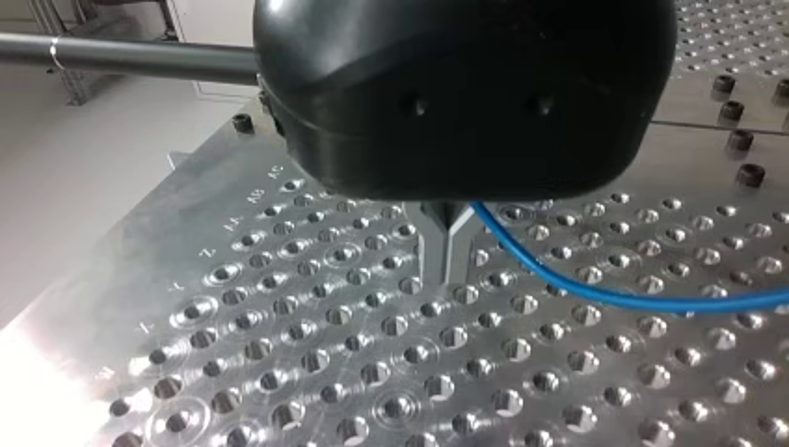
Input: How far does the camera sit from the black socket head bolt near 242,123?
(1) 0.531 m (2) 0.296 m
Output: 2
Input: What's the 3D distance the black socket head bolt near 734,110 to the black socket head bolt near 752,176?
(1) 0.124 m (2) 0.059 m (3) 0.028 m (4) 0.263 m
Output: 2
